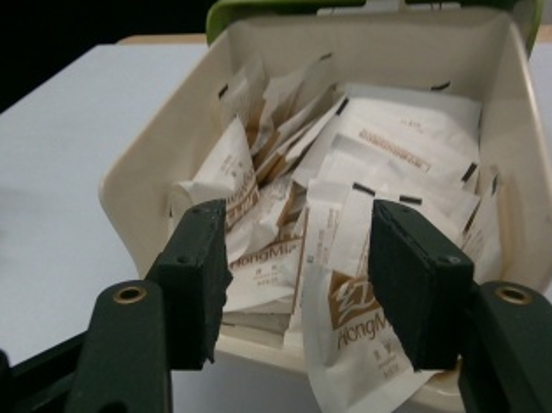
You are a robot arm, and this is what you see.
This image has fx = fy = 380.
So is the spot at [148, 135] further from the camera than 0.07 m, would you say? yes
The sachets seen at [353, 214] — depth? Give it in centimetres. 15.7 cm
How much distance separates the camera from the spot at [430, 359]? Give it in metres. 0.075 m
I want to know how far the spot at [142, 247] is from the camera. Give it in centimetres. 15.2 cm
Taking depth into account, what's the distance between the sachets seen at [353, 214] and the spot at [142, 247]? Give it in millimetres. 86 mm
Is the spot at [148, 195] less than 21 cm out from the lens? yes
